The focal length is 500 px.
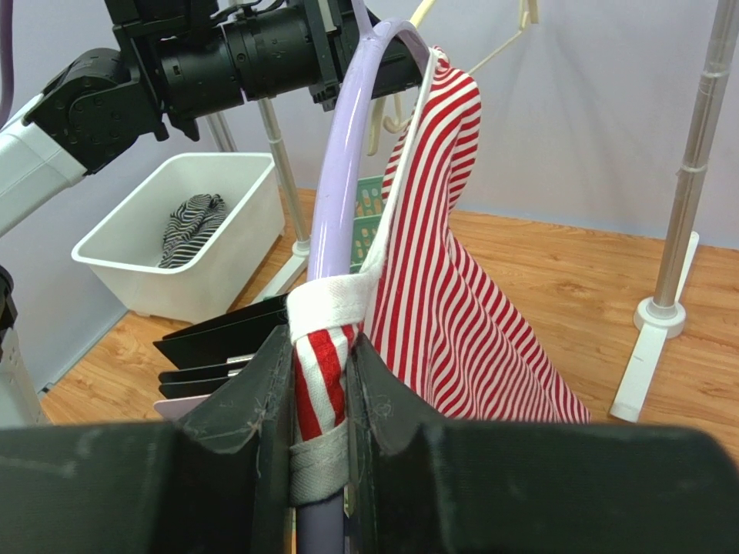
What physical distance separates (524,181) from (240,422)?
35.44 inches

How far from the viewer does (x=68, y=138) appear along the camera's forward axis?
0.328m

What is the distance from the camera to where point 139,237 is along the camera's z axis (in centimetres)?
94.9

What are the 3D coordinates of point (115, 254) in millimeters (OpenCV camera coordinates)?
(-482, -43, 898)

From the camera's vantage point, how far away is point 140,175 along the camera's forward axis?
1.001 meters

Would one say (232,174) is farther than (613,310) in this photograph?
Yes

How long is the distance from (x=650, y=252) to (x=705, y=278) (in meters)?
0.085

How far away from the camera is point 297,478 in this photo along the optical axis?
0.109 metres

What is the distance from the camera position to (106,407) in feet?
2.563

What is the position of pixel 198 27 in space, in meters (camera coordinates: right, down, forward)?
(-0.113, -0.165, 0.316)

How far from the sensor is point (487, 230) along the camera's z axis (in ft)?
3.098

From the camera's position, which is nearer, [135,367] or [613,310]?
[613,310]

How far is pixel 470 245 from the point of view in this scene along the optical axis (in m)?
0.920

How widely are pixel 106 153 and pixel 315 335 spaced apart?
296mm

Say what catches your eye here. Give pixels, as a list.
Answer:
- lavender plastic hanger (344, 162)

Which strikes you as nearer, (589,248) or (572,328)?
(572,328)

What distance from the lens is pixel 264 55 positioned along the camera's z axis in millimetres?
338

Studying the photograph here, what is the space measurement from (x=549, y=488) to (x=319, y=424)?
0.089 m
